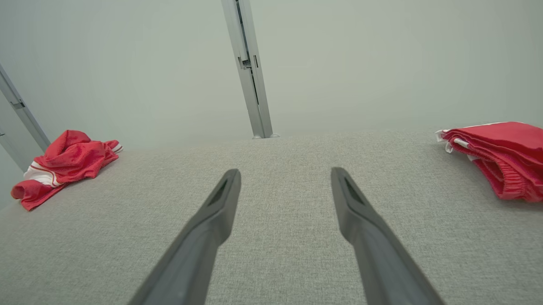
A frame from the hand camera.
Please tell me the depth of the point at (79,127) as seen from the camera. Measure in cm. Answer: 95.0
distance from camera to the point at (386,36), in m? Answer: 0.612
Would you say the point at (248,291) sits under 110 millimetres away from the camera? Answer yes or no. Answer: No
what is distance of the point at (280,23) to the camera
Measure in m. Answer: 0.642
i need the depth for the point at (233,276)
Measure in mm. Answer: 210
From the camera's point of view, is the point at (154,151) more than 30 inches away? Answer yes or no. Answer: No
